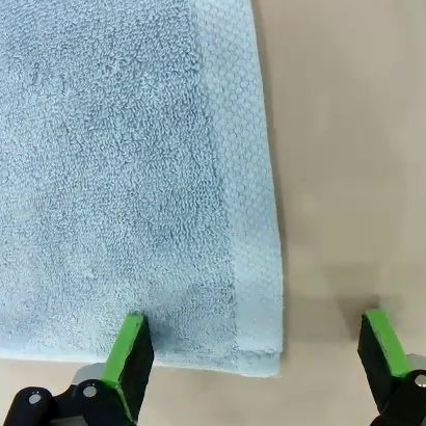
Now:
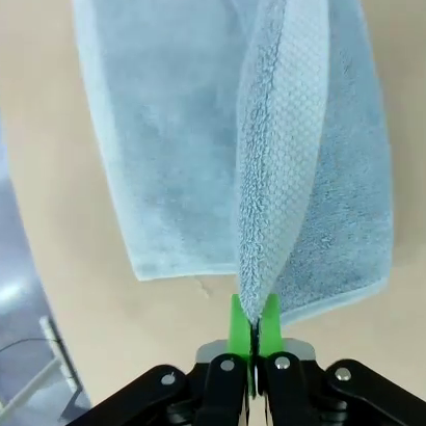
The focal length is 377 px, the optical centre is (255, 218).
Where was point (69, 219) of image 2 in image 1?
out of view
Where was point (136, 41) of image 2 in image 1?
out of view
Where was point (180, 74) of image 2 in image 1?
out of view
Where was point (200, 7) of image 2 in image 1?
out of view
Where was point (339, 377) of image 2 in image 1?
on the gripper
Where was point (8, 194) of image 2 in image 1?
out of view
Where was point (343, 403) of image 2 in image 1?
on the gripper
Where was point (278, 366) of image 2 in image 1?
on the gripper
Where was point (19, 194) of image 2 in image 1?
out of view
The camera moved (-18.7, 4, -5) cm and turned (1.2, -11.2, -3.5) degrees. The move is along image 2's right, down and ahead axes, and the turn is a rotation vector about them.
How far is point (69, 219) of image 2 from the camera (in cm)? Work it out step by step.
Match in image 1: out of view, so can't triangulate
Depth ~ 29.0 cm
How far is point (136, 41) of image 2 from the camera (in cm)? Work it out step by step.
Match in image 1: out of view, so can't triangulate
Depth ~ 22.7 cm
